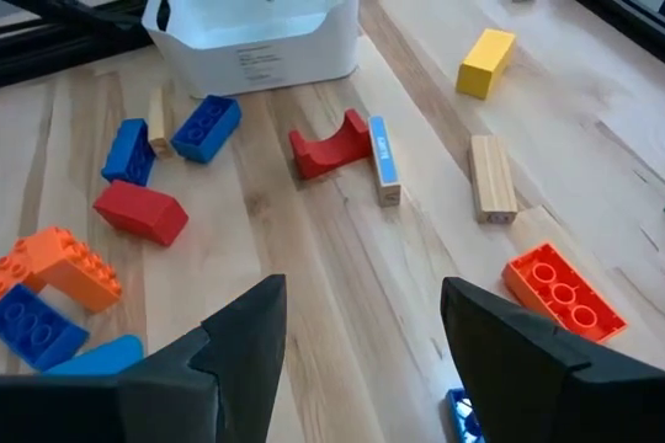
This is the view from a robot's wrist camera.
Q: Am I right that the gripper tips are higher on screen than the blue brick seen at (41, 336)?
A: Yes.
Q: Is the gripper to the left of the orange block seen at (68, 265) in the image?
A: no
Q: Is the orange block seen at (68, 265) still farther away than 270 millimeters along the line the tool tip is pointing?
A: no
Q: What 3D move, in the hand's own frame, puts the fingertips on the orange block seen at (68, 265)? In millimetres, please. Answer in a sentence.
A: The TCP reaches the orange block seen at (68, 265) after a tool-frame translation of 174 millimeters left, 54 millimeters down and 124 millimeters forward.
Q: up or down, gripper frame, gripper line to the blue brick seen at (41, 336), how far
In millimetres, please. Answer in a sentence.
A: Viewed through the wrist-mounted camera, the blue brick seen at (41, 336) is displaced vertically from the gripper's boresight by 106 millimeters down.
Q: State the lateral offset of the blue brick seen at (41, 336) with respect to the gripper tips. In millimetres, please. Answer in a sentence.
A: The left/right displacement of the blue brick seen at (41, 336) relative to the tool tip is 203 millimeters left.
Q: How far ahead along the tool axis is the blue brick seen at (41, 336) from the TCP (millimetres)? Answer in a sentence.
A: The forward offset of the blue brick seen at (41, 336) from the gripper's fingertips along the approach axis is 122 millimeters.
